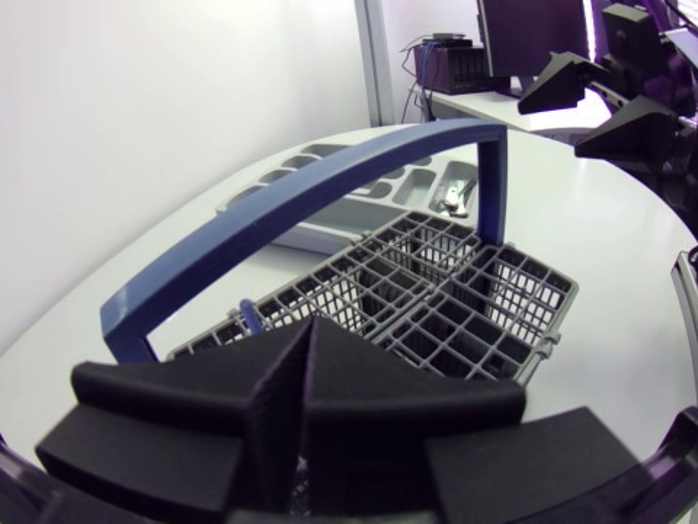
further back: the basket @ (464, 297) or point (316, 136): Point (316, 136)
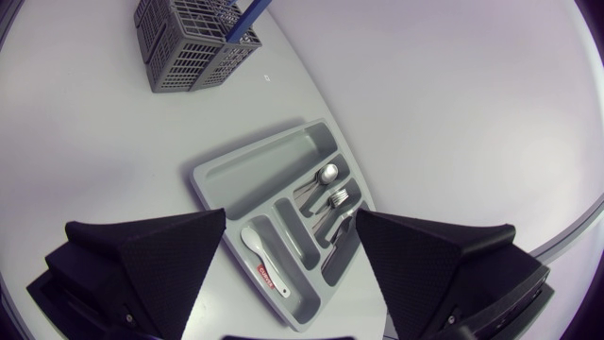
further back: the spoon @ (321, 179) or point (291, 211): The spoon @ (321, 179)
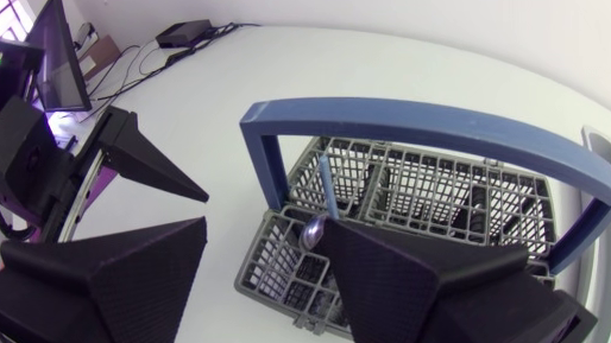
further back: point (232, 208) or point (354, 319): Point (232, 208)
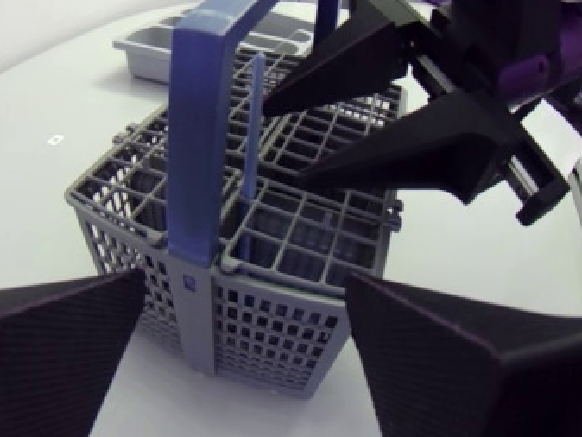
further back: point (154, 52) or the basket @ (126, 182): Point (154, 52)
